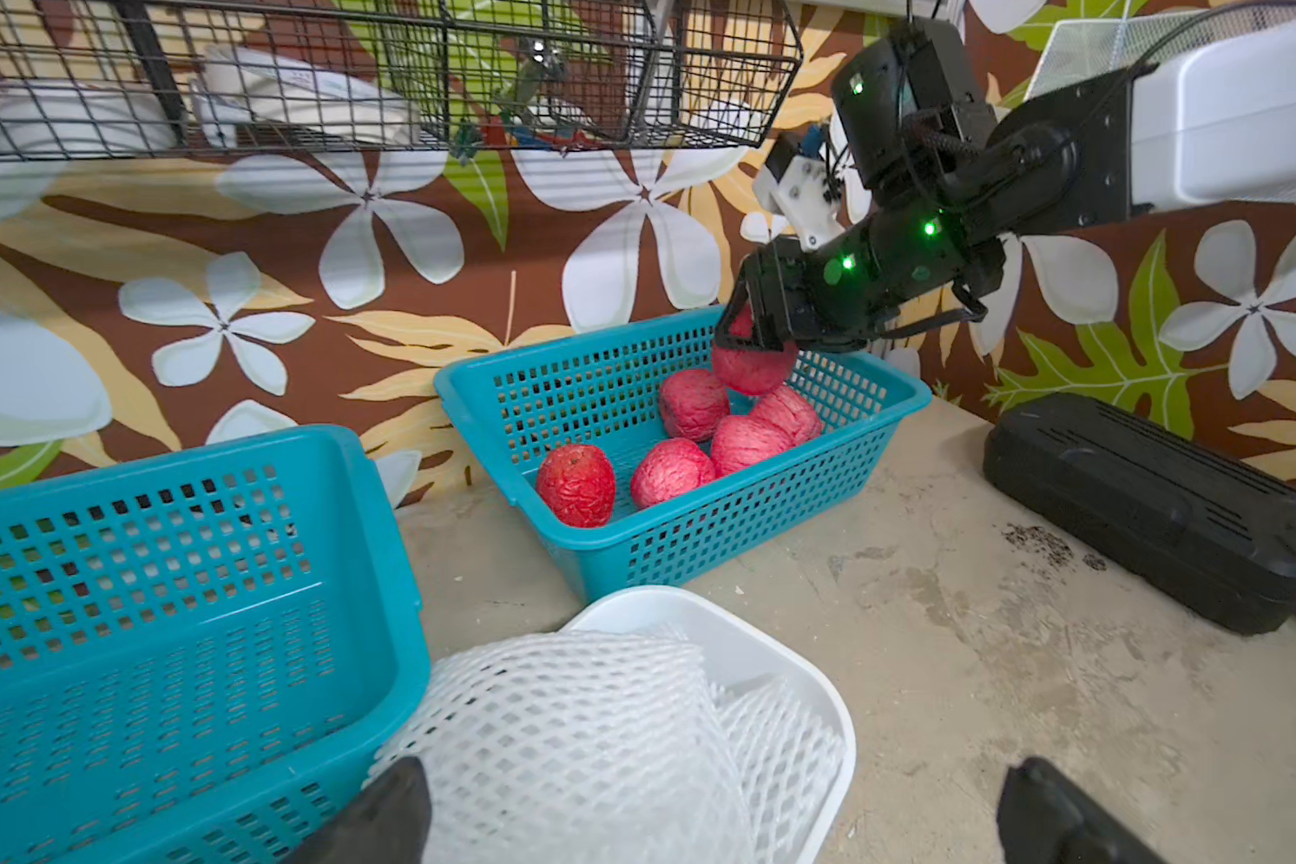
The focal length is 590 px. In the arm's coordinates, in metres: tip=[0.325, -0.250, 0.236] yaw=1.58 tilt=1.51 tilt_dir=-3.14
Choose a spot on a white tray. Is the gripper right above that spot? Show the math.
White tray: at (828, 725)
Spot straight below the gripper: below the picture
Gap right in the picture ≈ 0.059 m
Gap up in the picture ≈ 0.118 m
Picture right, in the arm's axes = (cos(yaw), sin(yaw)) = (cos(1.58), sin(1.58)) = (-0.009, 1.000)
Picture up, in the arm's axes = (-sin(yaw), cos(yaw)) = (-1.000, -0.009)
Move = gap right × picture right + gap up × picture up = 0.059 × (-0.009, 1.000) + 0.118 × (-1.000, -0.009) = (-0.119, 0.058) m
Goal = tip + move = (0.325, -0.250) + (-0.119, 0.058) = (0.206, -0.192) m
Distance to move = √((-0.119)² + 0.058²) = 0.132 m
Lined up (within 0.02 m)? 0.132 ≥ 0.02, so no
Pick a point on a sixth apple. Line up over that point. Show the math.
Sixth apple: at (754, 371)
Spot straight below the gripper: below the picture
Gap right in the picture ≈ 0.037 m
Gap up in the picture ≈ 0.419 m
Picture right, in the arm's axes = (cos(yaw), sin(yaw)) = (cos(1.58), sin(1.58)) = (-0.009, 1.000)
Picture up, in the arm's axes = (-sin(yaw), cos(yaw)) = (-1.000, -0.009)
Move = gap right × picture right + gap up × picture up = 0.037 × (-0.009, 1.000) + 0.419 × (-1.000, -0.009) = (-0.419, 0.033) m
Goal = tip + move = (0.325, -0.250) + (-0.419, 0.033) = (-0.094, -0.217) m
Distance to move = √((-0.419)² + 0.033²) = 0.420 m
Lined up already (within 0.02 m)? 0.420 ≥ 0.02, so no
